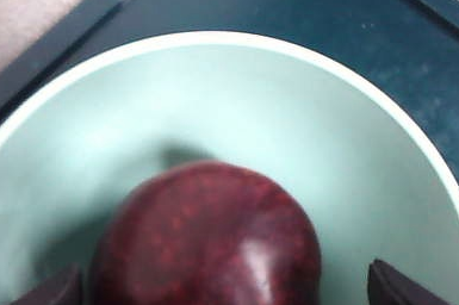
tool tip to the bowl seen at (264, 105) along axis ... 4.7 cm
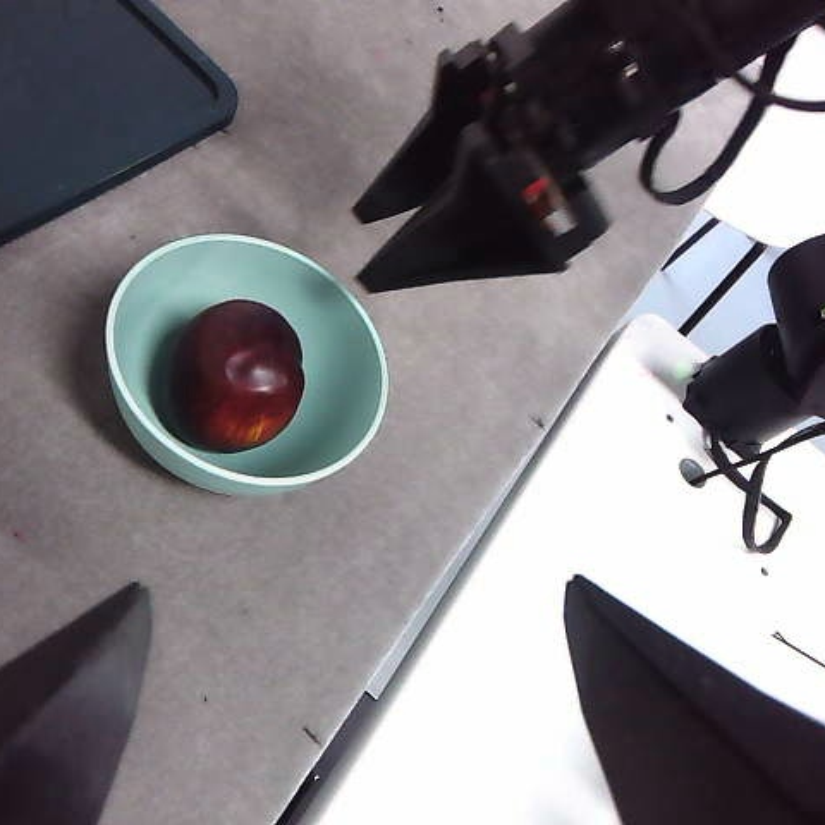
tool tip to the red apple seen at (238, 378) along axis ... 19.6 cm
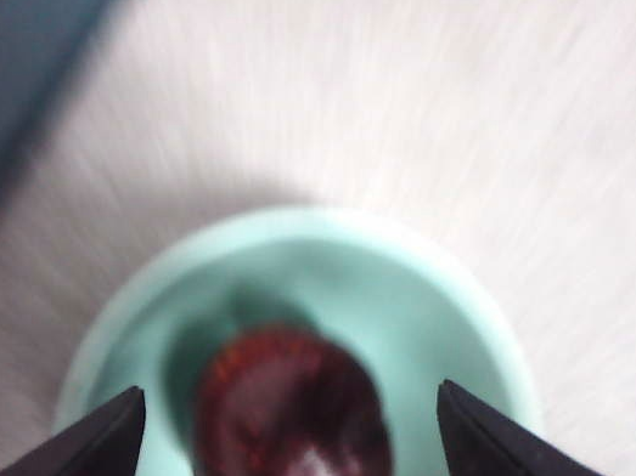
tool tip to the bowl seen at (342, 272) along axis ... 5.5 cm
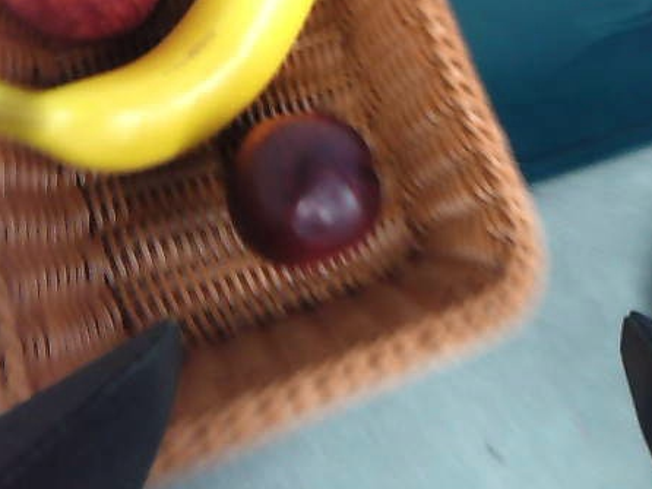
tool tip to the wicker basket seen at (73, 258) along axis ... 12.5 cm
